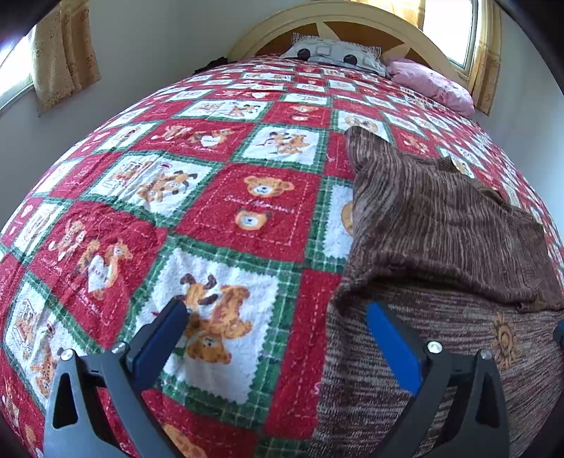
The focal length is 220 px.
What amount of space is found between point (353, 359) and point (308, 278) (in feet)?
0.174

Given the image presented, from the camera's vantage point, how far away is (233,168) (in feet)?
0.625

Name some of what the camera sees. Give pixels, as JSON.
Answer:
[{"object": "grey pillow", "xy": [335, 52]}]

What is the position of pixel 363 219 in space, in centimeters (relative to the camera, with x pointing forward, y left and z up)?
(13.3, -5.7, 1.4)

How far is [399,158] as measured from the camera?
17.8 cm

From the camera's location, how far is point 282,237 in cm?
14.1

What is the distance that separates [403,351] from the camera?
0.065 metres

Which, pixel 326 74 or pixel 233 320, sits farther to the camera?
pixel 326 74

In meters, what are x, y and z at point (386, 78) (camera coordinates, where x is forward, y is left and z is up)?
(0.793, -0.587, 0.860)

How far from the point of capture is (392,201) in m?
0.140

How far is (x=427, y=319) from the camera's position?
10.3cm

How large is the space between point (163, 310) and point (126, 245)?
0.248ft

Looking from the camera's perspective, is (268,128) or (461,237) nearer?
(461,237)

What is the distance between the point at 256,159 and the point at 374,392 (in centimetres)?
20.7

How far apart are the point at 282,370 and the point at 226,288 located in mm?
54

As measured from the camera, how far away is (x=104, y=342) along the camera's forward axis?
0.087 meters

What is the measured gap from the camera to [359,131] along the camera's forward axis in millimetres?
199

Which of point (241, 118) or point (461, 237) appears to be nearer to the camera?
point (461, 237)
